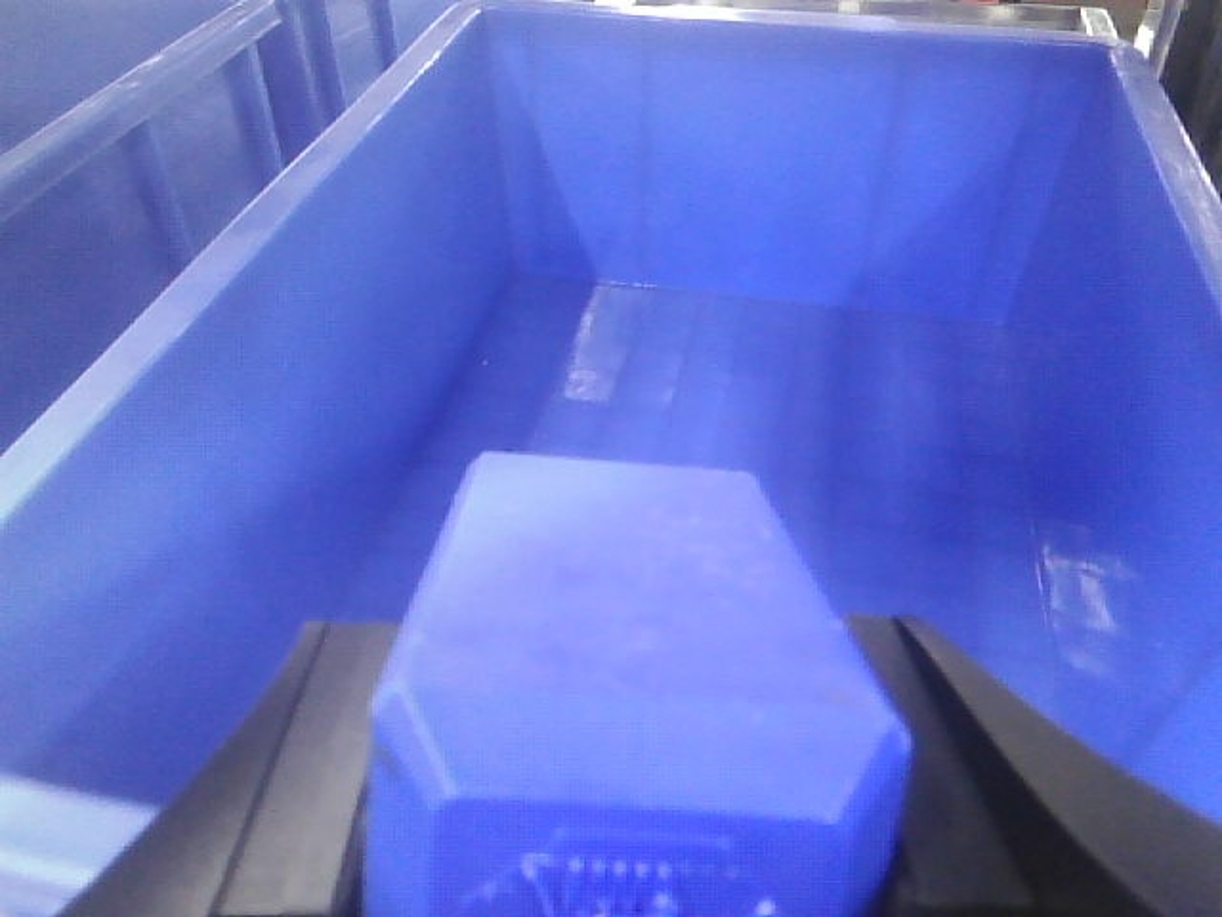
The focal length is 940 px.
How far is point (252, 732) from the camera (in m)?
0.084
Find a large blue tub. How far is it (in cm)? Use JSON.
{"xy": [888, 268], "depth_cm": 56.0}
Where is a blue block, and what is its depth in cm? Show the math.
Pixel: (634, 717)
Opposite edges: (380, 684), (875, 684)
Size in the image = 875 - 380 = 495 px
Real size ≈ 3.8 cm
Distance from the camera = focal length · real size / size in the image = 940 · 3.8 / 495 = 7.2 cm
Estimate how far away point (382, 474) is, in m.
0.453
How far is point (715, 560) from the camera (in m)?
0.096
